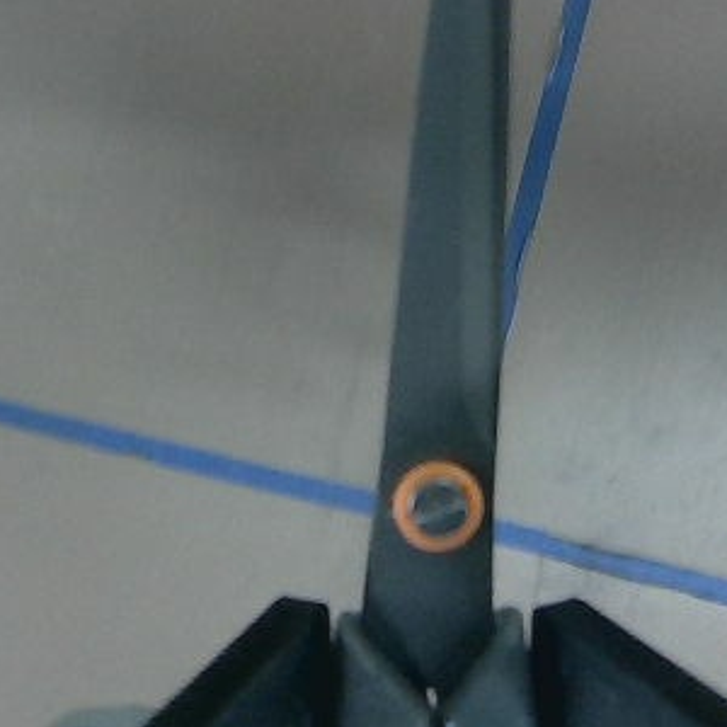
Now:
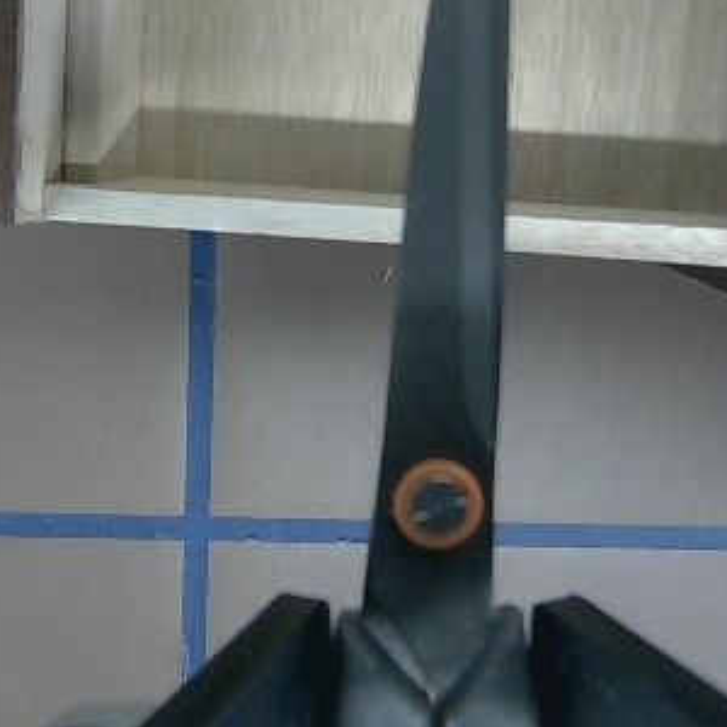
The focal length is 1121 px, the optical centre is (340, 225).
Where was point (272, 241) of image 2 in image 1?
out of view
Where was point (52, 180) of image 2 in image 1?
out of view
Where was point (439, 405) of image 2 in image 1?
moved
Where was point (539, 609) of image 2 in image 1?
on the gripper
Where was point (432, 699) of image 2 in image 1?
moved
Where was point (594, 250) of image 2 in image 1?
out of view
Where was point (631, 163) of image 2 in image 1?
out of view
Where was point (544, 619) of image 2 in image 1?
on the gripper
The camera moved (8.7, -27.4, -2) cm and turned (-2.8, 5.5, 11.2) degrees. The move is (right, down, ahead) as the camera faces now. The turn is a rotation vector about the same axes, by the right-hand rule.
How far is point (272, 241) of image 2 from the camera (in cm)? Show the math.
Same point in image 1: out of view, so can't triangulate
Depth ~ 43.6 cm
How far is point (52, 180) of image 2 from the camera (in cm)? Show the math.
Same point in image 1: out of view, so can't triangulate
Depth ~ 28.8 cm
